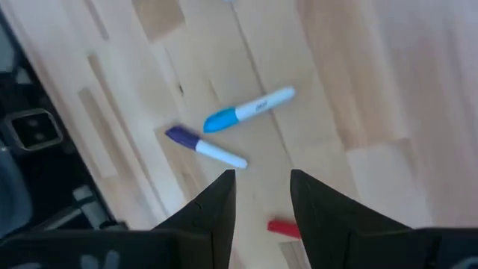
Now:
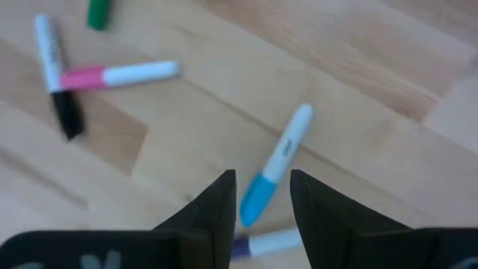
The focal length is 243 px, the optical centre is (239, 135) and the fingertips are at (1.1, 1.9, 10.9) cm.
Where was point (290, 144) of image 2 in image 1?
[265, 105]
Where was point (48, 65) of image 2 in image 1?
out of view
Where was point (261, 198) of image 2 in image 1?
[225, 122]
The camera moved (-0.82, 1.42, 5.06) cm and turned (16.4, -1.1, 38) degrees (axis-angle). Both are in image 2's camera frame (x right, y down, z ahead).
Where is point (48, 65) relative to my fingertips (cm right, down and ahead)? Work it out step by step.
In image 1: out of view, so can't triangulate
Estimated depth ≈ 16.9 cm
Right of the camera ≈ -13.5 cm
Down from the camera ≈ -4.9 cm
Offset = (right, down, depth) − fingertips = (-13.5, -4.9, 16.9) − (1.1, 1.9, 10.9) = (-14.6, -6.8, 6.0) cm
Between the fingers? no
